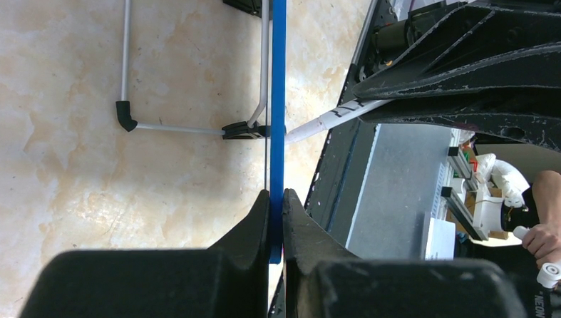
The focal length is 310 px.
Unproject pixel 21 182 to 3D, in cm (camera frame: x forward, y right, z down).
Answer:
(21.1, -18.1, 1.7)

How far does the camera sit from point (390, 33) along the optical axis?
523mm

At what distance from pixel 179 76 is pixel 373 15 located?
0.418 metres

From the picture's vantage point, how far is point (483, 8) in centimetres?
16.1

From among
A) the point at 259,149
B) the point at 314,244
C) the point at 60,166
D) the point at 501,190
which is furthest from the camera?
the point at 501,190

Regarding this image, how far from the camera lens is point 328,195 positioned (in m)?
0.472

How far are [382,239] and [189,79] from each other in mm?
474

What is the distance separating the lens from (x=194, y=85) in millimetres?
306

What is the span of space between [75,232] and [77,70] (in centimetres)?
12.6

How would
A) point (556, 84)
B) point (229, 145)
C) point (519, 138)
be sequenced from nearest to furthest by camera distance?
point (556, 84), point (519, 138), point (229, 145)

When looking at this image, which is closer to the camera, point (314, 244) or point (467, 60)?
point (314, 244)

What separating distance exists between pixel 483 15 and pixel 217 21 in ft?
0.815

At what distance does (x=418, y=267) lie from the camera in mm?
33

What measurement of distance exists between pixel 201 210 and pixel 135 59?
0.508ft

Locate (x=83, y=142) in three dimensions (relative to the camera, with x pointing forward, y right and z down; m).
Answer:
(0.238, -0.155, -0.013)

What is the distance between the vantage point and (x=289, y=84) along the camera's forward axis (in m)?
0.408

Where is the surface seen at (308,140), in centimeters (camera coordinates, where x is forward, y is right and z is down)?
(43.9, 3.9, -2.6)

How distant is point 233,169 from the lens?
34.3cm

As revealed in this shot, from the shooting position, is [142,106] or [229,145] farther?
[229,145]

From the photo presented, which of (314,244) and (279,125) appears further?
(279,125)

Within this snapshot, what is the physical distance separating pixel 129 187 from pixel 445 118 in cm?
24.4

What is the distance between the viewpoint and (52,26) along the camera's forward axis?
0.222m

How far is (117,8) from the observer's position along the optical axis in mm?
253
